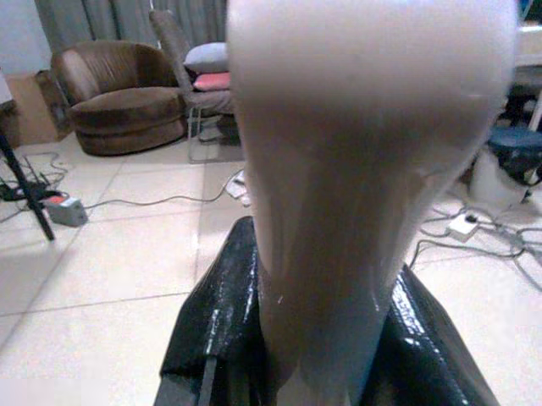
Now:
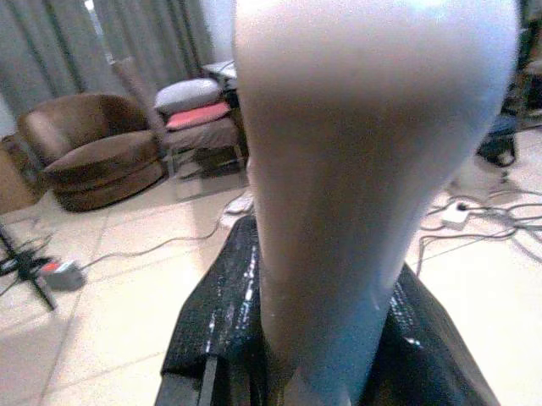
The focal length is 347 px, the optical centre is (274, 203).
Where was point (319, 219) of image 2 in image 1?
moved
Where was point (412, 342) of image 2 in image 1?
on the gripper
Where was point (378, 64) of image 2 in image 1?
moved
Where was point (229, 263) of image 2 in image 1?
on the gripper
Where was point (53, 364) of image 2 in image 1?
[41, 289]
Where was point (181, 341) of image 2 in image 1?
on the gripper
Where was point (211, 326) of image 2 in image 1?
on the gripper
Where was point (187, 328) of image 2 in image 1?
on the gripper
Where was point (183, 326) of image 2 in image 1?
on the gripper
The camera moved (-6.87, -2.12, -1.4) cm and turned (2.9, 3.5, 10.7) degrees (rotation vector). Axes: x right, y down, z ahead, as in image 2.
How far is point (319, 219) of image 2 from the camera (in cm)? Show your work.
Match in image 1: it moved, so can't triangulate
Estimated depth ≈ 5.2 cm
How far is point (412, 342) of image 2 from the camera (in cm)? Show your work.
Match in image 1: it moves with the camera, so can't triangulate
Estimated depth ≈ 5.5 cm
